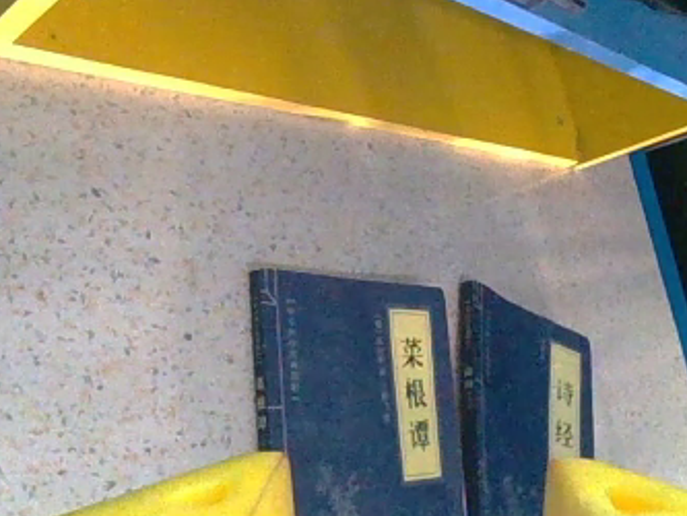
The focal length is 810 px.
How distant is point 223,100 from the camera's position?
0.413 metres

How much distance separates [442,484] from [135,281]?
0.204 metres

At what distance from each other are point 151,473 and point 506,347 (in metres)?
0.258

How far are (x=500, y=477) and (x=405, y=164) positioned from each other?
0.200m

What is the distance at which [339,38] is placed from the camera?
47.3 centimetres

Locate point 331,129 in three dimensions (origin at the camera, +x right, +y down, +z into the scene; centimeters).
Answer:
(-0.7, -7.5, 46.7)

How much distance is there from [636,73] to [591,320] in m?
0.229

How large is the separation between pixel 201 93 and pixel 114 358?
14.0 centimetres

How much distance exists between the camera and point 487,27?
1.996 feet

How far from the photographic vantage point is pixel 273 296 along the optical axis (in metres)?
0.395

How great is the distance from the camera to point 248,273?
1.306 feet

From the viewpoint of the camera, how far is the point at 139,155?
14.54 inches

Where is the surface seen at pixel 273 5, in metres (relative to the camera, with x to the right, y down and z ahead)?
(-0.039, -0.140, 0.440)

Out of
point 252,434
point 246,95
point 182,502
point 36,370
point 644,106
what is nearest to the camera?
point 182,502

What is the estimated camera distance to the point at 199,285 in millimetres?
376

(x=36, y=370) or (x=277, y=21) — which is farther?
(x=277, y=21)

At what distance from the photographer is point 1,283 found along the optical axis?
313 millimetres

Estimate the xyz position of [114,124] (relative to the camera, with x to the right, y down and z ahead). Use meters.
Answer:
(-0.102, -0.060, 0.364)

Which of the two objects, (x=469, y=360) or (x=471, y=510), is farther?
(x=469, y=360)

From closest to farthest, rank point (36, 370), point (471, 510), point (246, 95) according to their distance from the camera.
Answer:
1. point (36, 370)
2. point (246, 95)
3. point (471, 510)

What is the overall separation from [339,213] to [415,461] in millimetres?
140

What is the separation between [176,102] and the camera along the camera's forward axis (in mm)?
392
